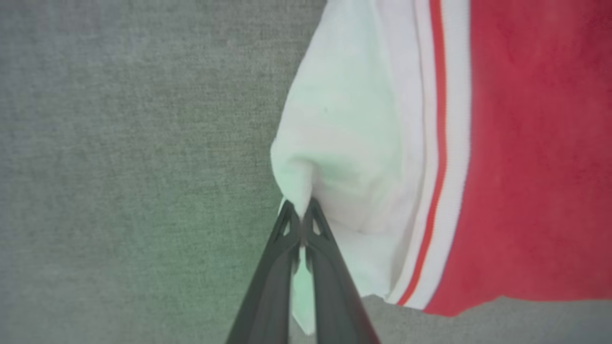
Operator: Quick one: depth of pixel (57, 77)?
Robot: 80 millimeters.
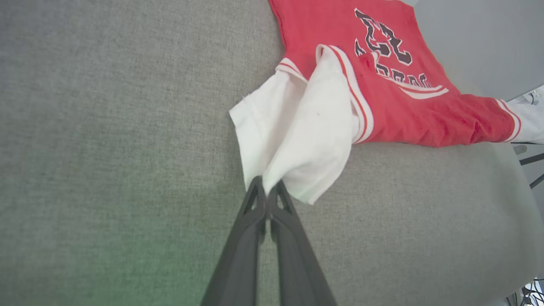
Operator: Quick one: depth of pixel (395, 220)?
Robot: 170 millimeters.
